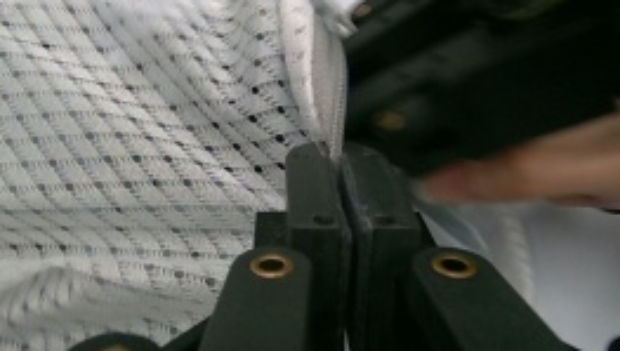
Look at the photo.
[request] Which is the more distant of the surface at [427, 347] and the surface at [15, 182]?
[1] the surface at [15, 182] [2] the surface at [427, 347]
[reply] 1
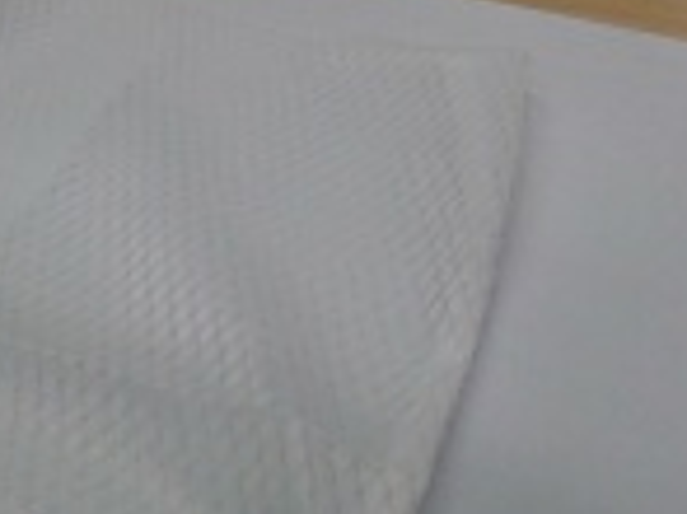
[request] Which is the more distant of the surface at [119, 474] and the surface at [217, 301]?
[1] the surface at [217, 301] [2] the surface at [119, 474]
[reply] 1
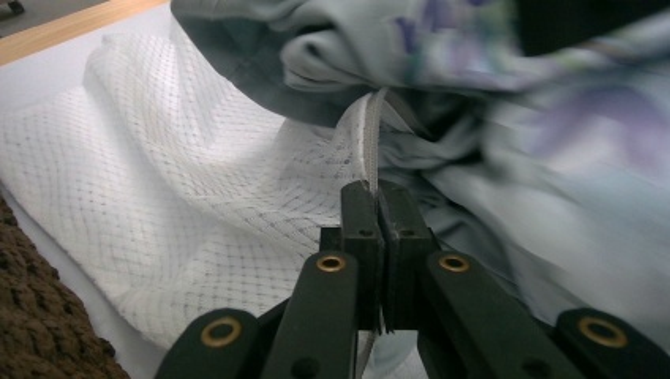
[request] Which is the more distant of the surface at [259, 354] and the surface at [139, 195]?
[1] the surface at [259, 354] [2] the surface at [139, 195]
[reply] 2
